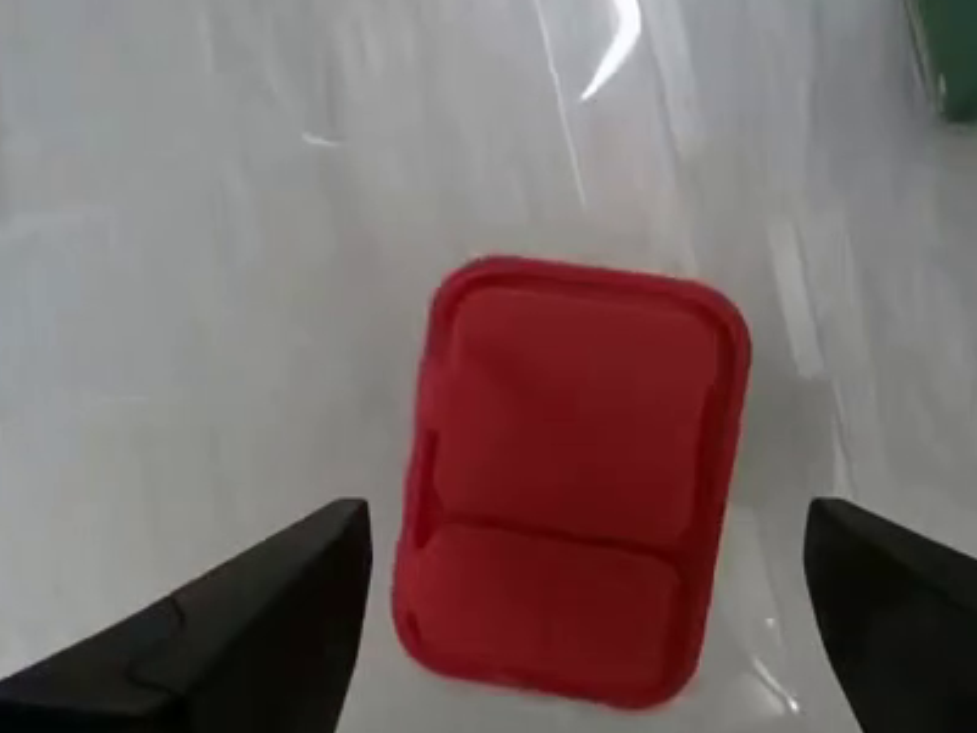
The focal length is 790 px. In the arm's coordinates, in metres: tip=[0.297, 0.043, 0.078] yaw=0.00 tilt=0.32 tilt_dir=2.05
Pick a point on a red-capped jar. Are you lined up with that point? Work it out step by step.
Red-capped jar: at (576, 480)
Spot straight below the gripper: (599, 533)
Gap right in the picture: about -0.003 m
Gap up in the picture: about 0.007 m
Picture right, in the arm's axes = (cos(yaw), sin(yaw)) = (cos(0.00), sin(0.00)) = (1.000, 0.000)
Picture up, in the arm's axes = (-sin(yaw), cos(yaw)) = (0.000, 1.000)
Move = gap right * picture right + gap up * picture up = -0.003 * (1.000, 0.000) + 0.007 * (0.000, 1.000) = (-0.003, 0.007) m
Goal = tip + move = (0.297, 0.043) + (-0.003, 0.007) = (0.294, 0.050) m
Length of the move = sqrt((-0.003)^2 + 0.007^2) = 0.008 m
Lined up (within 0.02 m)? 0.008 < 0.02, so yes
